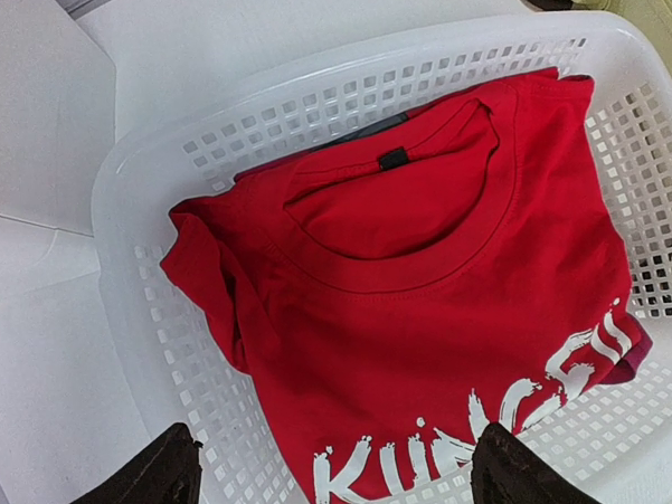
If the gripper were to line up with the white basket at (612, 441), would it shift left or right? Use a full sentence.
Horizontally, the white basket at (612, 441) is offset from the gripper to the right.
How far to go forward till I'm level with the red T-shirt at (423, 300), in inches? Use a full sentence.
For the fingertips to be even with the red T-shirt at (423, 300), the arm must advance 4.7 in.
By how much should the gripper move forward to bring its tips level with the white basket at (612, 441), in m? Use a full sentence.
Counting only the direction the gripper points, the white basket at (612, 441) is ahead of the jaw tips by 0.042 m.
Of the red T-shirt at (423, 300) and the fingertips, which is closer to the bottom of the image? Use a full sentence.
The fingertips are nearer the bottom of the image than the red T-shirt at (423, 300).
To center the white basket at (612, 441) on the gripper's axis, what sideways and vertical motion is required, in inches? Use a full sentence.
To line the gripper up with the white basket at (612, 441) in its own frame, it should move 6.4 in right and 3.4 in down.
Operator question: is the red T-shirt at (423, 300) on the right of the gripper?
yep
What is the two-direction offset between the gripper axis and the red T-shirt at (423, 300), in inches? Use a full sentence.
Aligning the claw with the red T-shirt at (423, 300) in the end effector's frame takes 1.9 in right and 1.1 in down.
